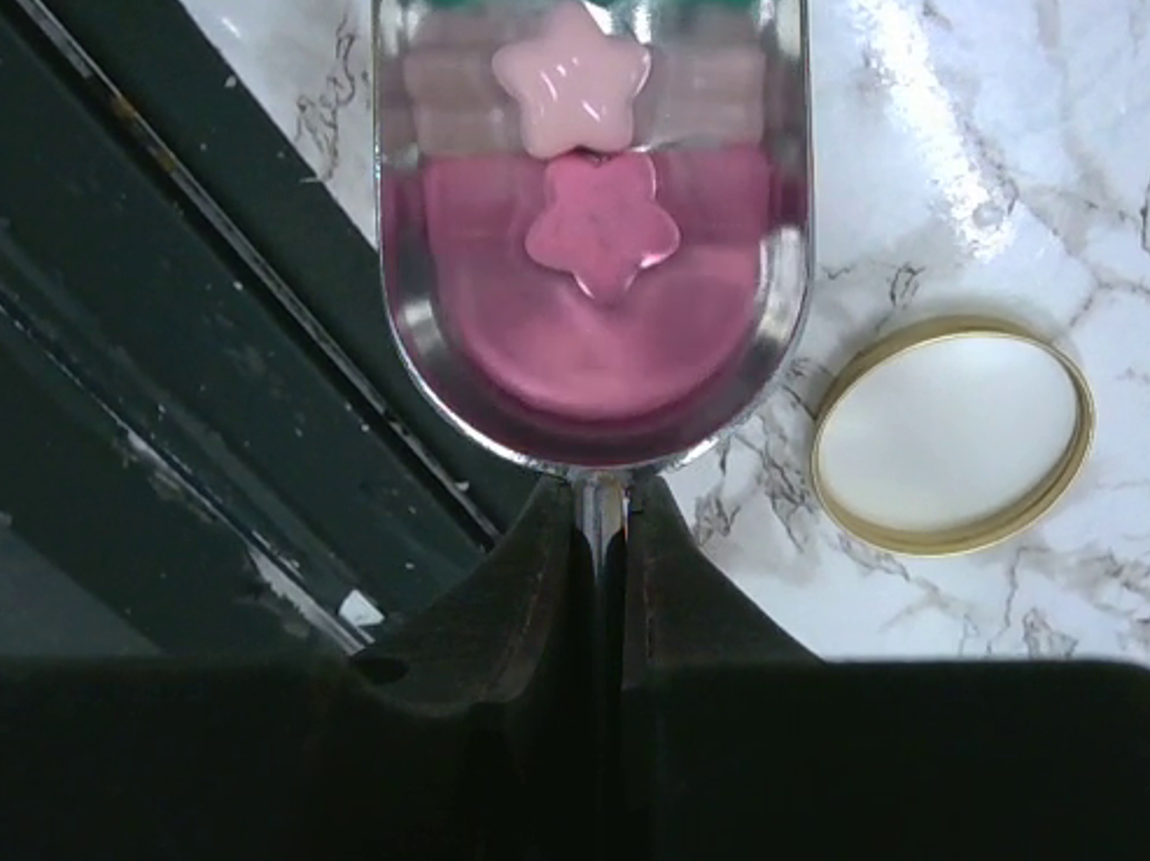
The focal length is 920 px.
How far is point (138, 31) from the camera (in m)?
0.22
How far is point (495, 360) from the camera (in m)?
0.12
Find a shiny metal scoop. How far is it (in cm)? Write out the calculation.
Position in the image: (572, 376)
Edges: (379, 143), (808, 134)
Size in pixels = sqrt((808 - 379)^2 + (143 - 134)^2) = 429 px
Actual size ≈ 5.4 cm
Depth = focal length * actual size / size in pixels = 920 * 5.4 / 429 = 11.6 cm
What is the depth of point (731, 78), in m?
0.11
